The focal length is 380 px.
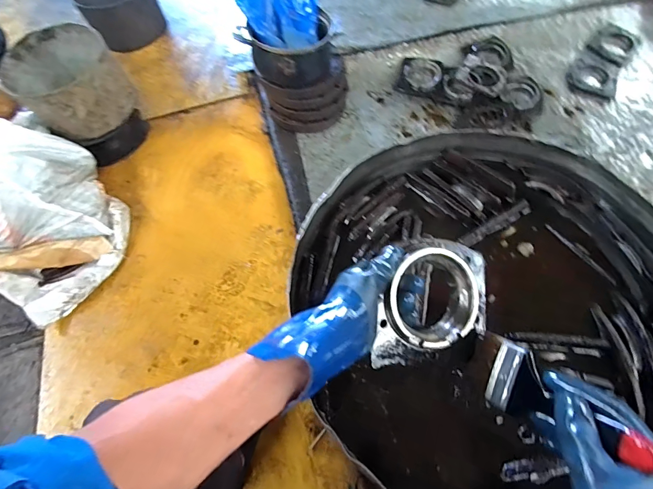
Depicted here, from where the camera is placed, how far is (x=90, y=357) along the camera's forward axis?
38.12 inches

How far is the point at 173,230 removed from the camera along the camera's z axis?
3.704 feet

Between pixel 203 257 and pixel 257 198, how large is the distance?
230 mm

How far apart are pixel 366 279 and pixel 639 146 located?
115.6cm

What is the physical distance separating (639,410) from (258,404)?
48.3 centimetres

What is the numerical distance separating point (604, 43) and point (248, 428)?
5.326 ft

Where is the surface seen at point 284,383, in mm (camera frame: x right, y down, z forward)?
(-40, 136, 380)

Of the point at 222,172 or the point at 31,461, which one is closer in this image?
the point at 31,461

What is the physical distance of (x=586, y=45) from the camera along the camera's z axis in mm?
1262

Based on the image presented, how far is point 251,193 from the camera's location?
1.15 m

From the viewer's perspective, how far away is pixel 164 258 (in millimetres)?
1084

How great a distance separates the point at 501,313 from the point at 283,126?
34.85 inches

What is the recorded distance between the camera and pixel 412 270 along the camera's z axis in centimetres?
60.1

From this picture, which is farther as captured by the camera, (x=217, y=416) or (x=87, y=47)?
(x=87, y=47)

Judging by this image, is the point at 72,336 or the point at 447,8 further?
the point at 447,8

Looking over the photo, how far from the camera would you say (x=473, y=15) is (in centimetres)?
141.2

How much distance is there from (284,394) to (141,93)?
1.38 m

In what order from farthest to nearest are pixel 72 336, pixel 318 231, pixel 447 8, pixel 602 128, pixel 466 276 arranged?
pixel 447 8 → pixel 602 128 → pixel 72 336 → pixel 318 231 → pixel 466 276

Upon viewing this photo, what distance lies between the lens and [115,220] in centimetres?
110.7

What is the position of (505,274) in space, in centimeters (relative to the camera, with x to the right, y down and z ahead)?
(28.6, 4.8, 59.2)

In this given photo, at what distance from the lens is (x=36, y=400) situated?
933 mm

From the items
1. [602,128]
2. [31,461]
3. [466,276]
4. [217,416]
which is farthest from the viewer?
[602,128]

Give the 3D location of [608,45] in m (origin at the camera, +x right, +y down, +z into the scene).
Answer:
(0.978, -0.692, 1.245)
